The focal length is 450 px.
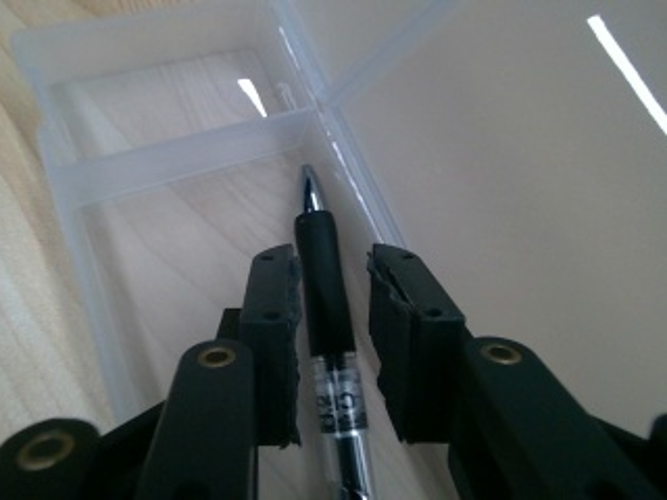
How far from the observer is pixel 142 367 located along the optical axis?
0.110 meters

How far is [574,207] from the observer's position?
16.1 cm

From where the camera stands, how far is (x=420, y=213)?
145 mm

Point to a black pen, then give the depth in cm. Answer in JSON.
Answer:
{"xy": [326, 313], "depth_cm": 9.8}

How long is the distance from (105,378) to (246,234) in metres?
0.053

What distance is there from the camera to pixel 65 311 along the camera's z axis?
11.0 centimetres

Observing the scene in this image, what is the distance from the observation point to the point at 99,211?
0.393 ft

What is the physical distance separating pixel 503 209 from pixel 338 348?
0.283 ft

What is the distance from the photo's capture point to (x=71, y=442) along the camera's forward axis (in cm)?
5.4

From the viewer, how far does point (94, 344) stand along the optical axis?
10.9cm

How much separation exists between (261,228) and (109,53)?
7.4 cm

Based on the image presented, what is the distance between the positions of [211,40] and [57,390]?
0.116 meters

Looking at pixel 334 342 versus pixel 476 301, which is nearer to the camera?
pixel 334 342

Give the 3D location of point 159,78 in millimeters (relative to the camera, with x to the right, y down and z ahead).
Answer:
(-55, -54, 138)

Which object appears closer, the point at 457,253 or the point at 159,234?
the point at 159,234

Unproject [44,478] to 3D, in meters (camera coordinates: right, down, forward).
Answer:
(-0.033, 0.026, 0.048)

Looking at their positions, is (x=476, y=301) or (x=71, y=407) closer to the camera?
(x=71, y=407)

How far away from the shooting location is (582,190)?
163mm

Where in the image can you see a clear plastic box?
(167,159)
